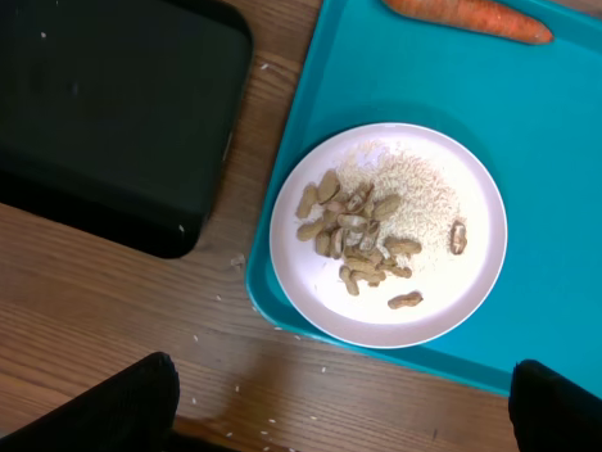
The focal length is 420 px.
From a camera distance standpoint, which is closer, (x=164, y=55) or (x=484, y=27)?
(x=484, y=27)

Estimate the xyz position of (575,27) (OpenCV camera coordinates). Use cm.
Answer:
(19.5, -14.1, 27.6)

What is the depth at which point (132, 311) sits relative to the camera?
0.39m

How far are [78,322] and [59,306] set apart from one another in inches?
0.87

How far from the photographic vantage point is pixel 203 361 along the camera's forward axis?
0.40 metres

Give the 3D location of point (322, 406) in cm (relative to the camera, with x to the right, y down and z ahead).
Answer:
(2.2, 17.3, 39.8)

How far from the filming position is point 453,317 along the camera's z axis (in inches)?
13.39

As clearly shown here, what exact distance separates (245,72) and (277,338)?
0.744ft

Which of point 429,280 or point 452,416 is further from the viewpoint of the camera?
point 452,416

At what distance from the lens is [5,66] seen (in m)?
0.34

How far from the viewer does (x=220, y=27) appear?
314 millimetres

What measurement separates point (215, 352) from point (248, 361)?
0.03 m

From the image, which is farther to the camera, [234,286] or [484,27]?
[234,286]

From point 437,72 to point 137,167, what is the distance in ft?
0.81

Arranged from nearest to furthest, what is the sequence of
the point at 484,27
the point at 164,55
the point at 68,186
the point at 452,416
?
the point at 484,27 → the point at 164,55 → the point at 68,186 → the point at 452,416

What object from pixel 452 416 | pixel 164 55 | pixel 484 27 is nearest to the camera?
pixel 484 27

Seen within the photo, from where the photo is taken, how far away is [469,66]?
299mm

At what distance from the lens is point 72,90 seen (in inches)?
13.35

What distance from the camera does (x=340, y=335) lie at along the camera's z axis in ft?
1.16

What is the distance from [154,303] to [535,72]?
14.47 inches

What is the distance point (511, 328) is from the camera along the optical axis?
1.155 ft

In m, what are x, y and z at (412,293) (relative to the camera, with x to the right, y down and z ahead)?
(0.096, 0.058, 0.348)

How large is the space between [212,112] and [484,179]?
0.21 metres
